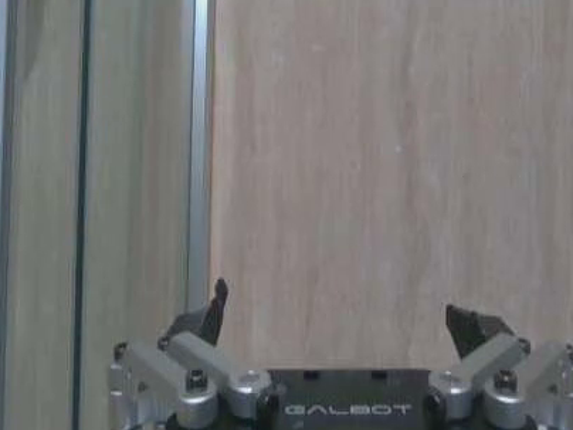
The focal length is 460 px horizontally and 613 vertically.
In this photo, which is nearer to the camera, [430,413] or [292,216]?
[430,413]

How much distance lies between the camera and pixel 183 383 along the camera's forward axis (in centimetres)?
13.0

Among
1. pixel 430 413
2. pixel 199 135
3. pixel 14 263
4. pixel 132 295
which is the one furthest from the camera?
pixel 199 135

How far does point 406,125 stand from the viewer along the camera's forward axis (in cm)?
81.0

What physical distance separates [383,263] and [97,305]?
488 mm

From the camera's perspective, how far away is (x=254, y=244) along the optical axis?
2.669 feet

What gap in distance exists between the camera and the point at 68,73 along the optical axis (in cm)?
43.4

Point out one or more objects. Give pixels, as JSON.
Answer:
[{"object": "glass shower door", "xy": [88, 109]}]

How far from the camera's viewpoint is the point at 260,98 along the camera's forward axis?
0.825m

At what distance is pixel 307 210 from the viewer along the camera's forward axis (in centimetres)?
81.3

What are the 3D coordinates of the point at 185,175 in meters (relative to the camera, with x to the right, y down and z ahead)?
(-0.166, -0.050, 0.765)

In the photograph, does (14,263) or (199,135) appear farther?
(199,135)

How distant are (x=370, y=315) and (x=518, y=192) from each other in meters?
0.312

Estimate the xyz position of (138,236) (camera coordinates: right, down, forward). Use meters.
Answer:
(-0.189, 0.019, 0.605)

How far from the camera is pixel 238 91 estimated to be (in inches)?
32.57

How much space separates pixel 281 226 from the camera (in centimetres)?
81.3

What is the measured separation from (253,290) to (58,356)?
42.7 centimetres

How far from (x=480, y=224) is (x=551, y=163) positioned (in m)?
0.155
